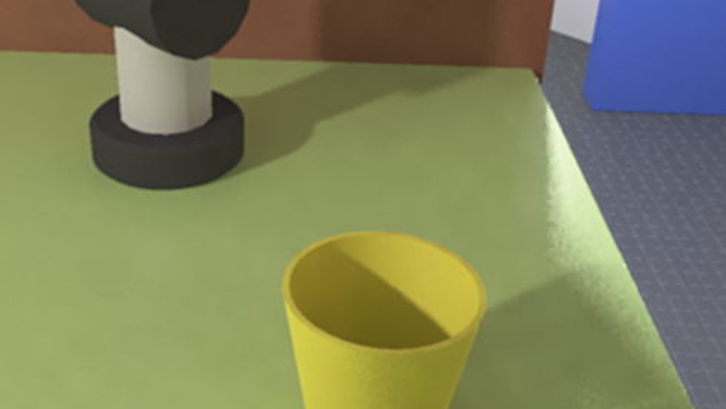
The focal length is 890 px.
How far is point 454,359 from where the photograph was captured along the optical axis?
1.270ft

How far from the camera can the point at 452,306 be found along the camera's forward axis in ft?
1.42

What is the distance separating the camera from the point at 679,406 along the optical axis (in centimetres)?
47.4

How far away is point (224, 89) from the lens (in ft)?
2.54

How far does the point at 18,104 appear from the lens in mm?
729

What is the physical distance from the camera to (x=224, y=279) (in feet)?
1.77

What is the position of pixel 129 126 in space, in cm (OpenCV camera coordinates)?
(-16.8, -5.6, 62.7)

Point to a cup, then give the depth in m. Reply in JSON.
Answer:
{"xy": [384, 311], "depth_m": 0.458}

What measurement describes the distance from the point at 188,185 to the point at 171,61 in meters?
0.09

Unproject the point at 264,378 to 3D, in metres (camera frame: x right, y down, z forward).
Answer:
(-0.052, 0.090, 0.468)

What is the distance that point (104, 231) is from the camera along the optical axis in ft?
1.88

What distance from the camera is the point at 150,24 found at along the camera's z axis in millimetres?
551
